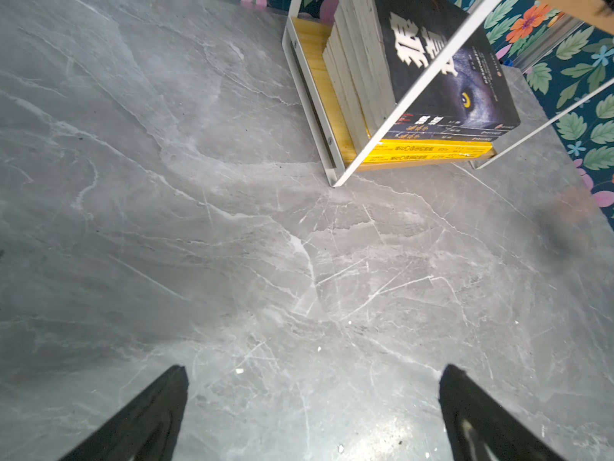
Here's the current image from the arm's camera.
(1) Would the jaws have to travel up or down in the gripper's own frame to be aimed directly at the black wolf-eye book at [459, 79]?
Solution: up
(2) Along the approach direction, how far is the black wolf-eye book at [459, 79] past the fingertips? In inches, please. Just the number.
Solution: 9.9
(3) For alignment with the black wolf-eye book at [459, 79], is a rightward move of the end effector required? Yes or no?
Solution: yes
